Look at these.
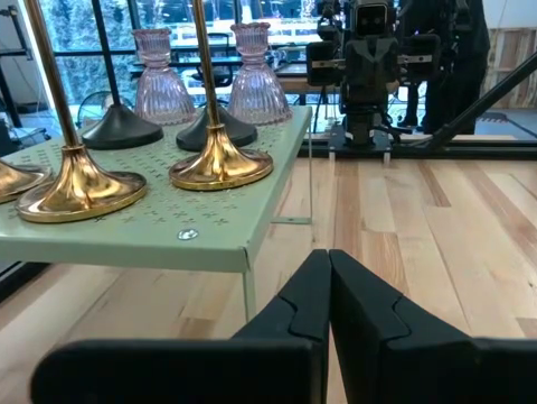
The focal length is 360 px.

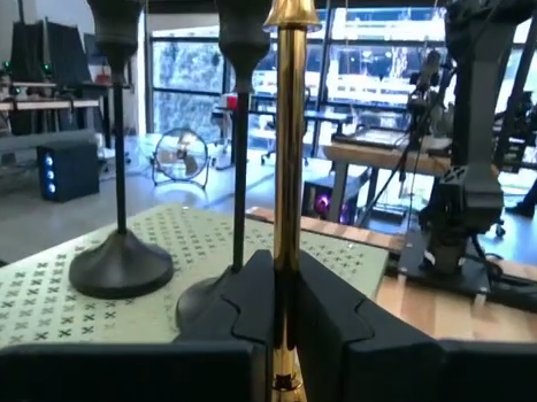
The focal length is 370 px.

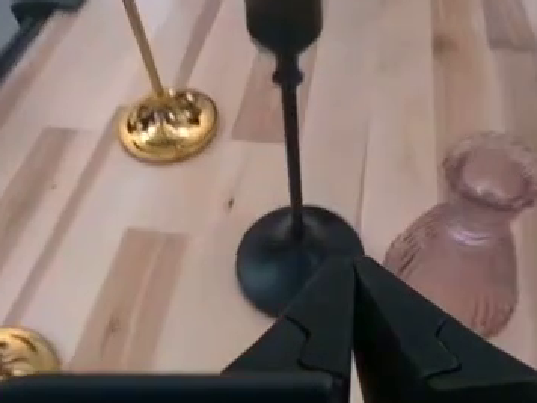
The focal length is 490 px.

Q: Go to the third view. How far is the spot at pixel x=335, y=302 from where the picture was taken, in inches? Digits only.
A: 3.1
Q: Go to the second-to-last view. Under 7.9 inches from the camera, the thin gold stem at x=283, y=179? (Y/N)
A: Y
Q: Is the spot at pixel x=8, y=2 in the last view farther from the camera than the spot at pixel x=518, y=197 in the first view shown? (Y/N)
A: N
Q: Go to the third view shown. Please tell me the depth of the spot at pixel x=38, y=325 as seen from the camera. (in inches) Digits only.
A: 10.0
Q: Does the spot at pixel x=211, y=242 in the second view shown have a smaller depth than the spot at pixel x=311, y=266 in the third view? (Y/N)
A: N
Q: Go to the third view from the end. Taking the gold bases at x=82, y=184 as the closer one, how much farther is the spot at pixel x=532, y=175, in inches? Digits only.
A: 15.7
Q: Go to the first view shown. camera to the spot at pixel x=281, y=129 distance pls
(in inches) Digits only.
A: 13.9
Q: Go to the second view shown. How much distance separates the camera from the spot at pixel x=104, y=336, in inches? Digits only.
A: 7.8
